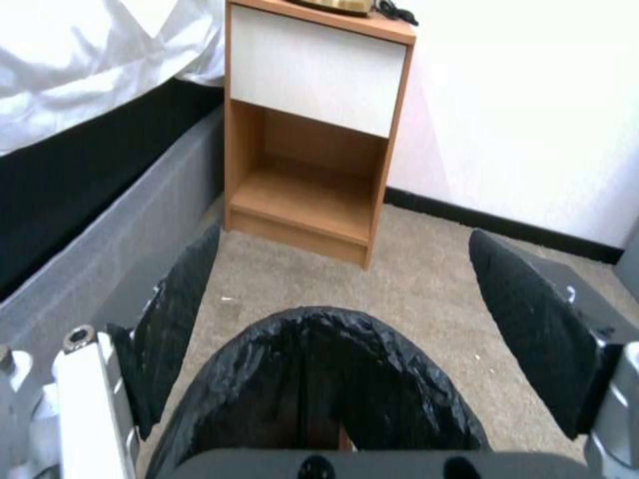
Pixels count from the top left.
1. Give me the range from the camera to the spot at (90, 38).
I'd say 35.7 centimetres.
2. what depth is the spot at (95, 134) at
That's 49.2 centimetres.
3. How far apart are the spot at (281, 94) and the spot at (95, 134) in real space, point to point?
~35.8 centimetres
